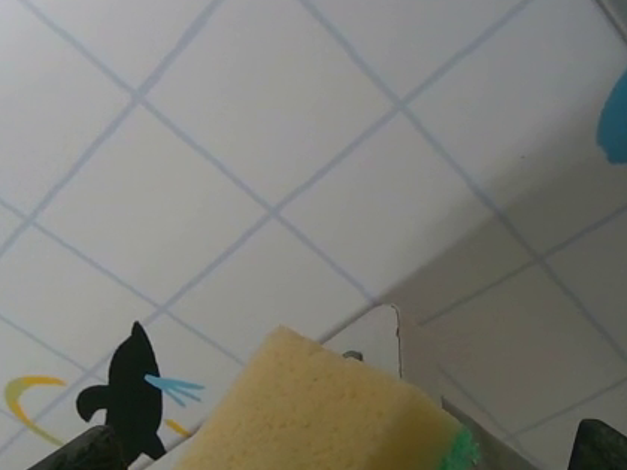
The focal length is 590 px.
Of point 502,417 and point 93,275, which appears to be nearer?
point 93,275

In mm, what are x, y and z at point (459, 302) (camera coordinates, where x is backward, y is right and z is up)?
(-265, 67, -31)

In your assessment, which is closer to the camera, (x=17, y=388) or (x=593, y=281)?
(x=593, y=281)

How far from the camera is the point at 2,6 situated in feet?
0.702

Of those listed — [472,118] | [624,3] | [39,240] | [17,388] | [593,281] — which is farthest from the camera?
[17,388]

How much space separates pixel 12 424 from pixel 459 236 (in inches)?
11.23

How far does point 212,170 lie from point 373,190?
66 millimetres

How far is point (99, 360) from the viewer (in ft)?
1.023

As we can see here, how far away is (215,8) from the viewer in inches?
8.10

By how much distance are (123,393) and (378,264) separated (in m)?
0.166

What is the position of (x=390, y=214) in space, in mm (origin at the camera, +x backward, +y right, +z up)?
(-244, 32, 9)

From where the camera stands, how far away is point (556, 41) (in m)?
0.198

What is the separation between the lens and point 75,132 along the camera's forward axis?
0.239 m

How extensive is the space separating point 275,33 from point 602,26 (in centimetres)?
11.2

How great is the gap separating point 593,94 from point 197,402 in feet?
0.807

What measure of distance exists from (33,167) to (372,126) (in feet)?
0.472

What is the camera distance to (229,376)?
308mm

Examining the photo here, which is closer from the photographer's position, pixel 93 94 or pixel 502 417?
pixel 93 94

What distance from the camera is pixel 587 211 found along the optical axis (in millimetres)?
232

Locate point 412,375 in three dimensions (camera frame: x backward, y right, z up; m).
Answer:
(-0.145, 0.025, -0.035)

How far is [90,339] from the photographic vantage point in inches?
11.96

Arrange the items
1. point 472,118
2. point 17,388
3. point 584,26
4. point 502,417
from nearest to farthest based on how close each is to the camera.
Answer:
1. point 584,26
2. point 472,118
3. point 502,417
4. point 17,388

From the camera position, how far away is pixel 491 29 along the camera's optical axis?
0.199 m
